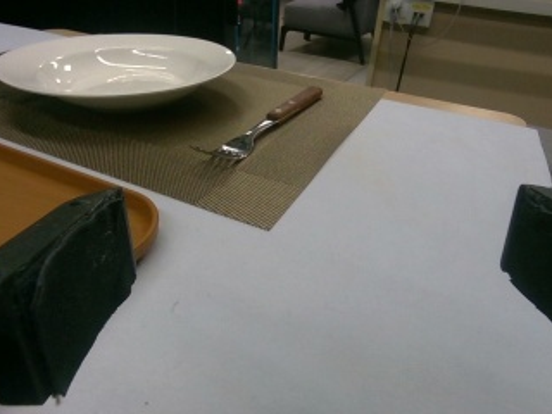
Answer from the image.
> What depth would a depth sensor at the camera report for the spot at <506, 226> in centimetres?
approximately 22.6 cm
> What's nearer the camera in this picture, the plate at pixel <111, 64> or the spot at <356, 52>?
the plate at pixel <111, 64>
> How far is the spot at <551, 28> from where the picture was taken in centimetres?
approximately 118.0 cm
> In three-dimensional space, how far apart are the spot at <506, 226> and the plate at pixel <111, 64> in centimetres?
approximately 41.5 cm
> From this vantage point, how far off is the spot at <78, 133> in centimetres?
approximately 31.1 cm
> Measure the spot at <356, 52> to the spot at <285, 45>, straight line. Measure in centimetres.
approximately 66.8 cm
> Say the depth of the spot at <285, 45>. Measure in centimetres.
approximately 354.1 cm
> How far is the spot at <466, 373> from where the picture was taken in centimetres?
approximately 14.5 cm
